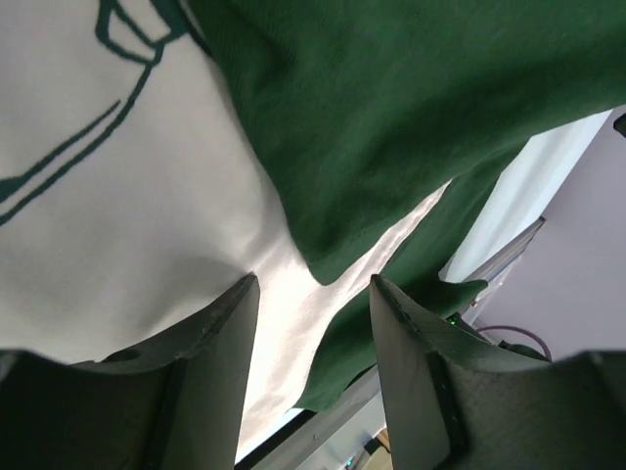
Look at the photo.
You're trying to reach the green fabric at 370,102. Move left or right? Right, no doubt.
